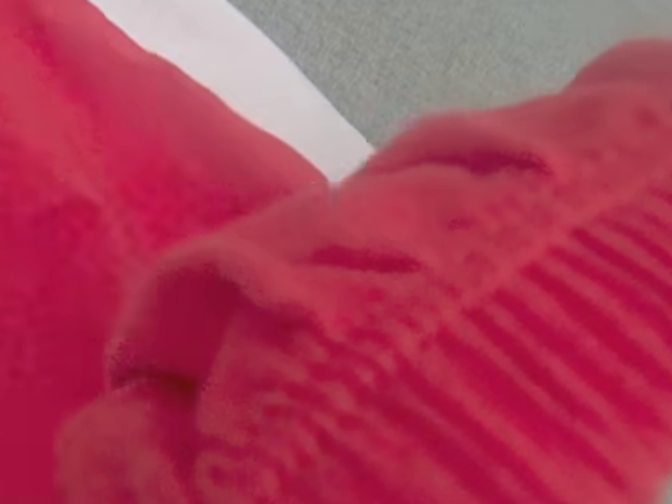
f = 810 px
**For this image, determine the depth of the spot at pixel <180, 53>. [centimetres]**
17.6 centimetres

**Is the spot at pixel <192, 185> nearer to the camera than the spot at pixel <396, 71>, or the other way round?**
the spot at pixel <192, 185>

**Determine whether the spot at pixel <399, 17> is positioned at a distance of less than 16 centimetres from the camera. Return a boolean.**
false

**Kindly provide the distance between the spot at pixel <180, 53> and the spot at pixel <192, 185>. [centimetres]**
3.3 centimetres

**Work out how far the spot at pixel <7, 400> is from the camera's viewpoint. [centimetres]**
13.3 centimetres

